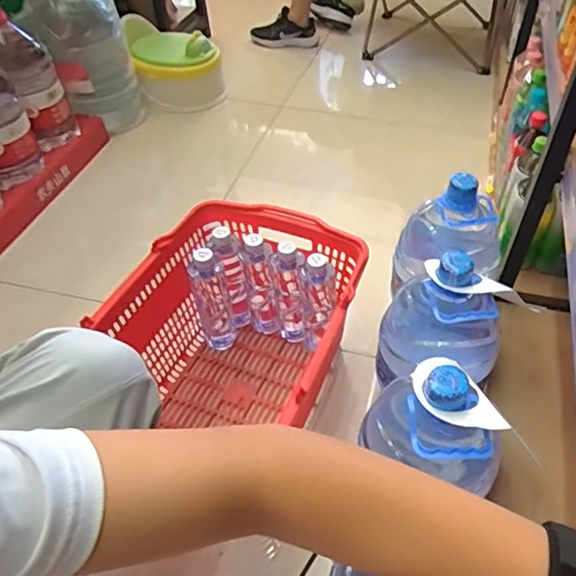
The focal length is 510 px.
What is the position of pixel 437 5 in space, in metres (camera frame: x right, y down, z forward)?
(0.586, -1.088, 1.961)

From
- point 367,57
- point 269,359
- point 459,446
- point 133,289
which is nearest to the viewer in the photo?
point 459,446

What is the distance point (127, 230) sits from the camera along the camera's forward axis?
1.341m

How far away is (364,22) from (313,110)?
1.930ft

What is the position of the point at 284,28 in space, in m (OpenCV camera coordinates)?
(0.000, -0.908, 1.848)

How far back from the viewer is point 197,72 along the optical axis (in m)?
1.552

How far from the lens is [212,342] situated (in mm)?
1000

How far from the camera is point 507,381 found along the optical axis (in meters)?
0.810

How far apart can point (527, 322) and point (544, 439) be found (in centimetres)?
23.6

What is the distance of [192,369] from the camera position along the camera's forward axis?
982mm

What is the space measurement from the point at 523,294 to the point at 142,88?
3.727 feet

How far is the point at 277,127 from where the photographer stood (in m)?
1.692

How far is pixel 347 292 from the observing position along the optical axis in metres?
0.790

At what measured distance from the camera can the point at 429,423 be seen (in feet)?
1.844

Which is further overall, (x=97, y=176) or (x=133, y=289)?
(x=97, y=176)

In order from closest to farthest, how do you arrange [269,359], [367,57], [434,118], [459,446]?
[459,446]
[269,359]
[434,118]
[367,57]

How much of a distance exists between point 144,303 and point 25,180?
56.6 cm

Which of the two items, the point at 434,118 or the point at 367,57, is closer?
the point at 434,118

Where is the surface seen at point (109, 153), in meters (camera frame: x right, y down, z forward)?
(-0.428, -0.325, 1.335)

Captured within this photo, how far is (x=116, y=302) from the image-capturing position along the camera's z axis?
786 millimetres

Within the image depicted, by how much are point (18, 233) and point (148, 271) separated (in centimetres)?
51.4

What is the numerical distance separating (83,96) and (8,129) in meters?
0.284

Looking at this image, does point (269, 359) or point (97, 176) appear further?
point (97, 176)
